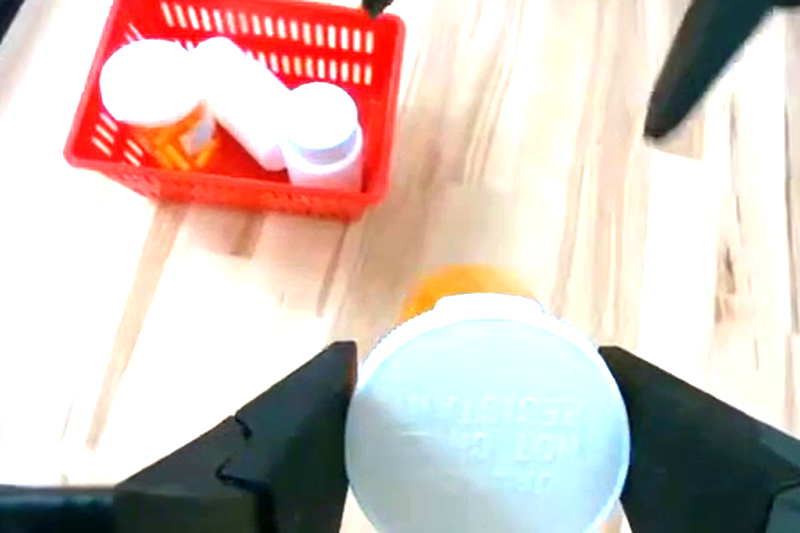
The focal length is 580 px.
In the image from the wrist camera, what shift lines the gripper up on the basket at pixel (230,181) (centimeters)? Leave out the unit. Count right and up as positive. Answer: [-11.2, 0.1]
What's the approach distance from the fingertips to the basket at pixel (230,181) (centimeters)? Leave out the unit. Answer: 19.1
